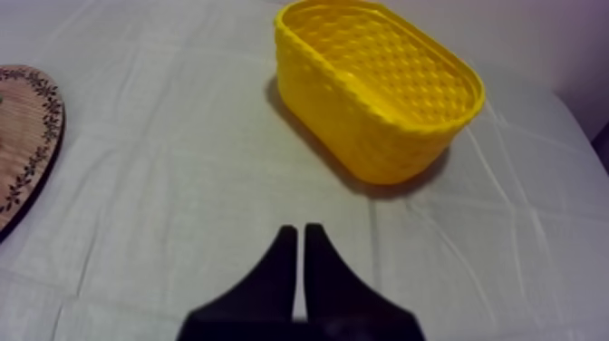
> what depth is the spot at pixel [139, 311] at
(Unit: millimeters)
220 millimeters or so.
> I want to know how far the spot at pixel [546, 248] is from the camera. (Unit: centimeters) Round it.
It's 36 centimeters away.
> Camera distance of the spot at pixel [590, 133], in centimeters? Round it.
It's 77 centimeters away.
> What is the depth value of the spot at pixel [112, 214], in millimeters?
Its depth is about 263 millimeters.
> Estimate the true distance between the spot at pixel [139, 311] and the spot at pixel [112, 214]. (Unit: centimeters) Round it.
Estimated: 9 centimeters.
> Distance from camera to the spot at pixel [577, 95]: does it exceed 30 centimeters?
Yes
